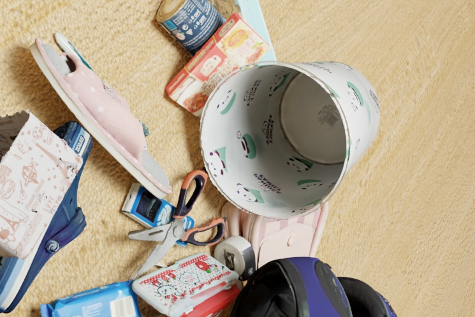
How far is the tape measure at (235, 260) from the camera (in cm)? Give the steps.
Edges: (220, 241), (255, 271)
Real size ≈ 7.3 cm
Size in the image = √((255 - 220)² + (271 - 241)²) = 46 px
Focal length ≈ 590 px
Depth = focal length · real size / size in the image = 590 · 7.3 / 46 = 93.6 cm
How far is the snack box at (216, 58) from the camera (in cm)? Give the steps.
Edges: (253, 29), (178, 104)
Real size ≈ 16.0 cm
Size in the image = √((253 - 178)² + (104 - 29)²) = 106 px
Depth = focal length · real size / size in the image = 590 · 16.0 / 106 = 89.1 cm
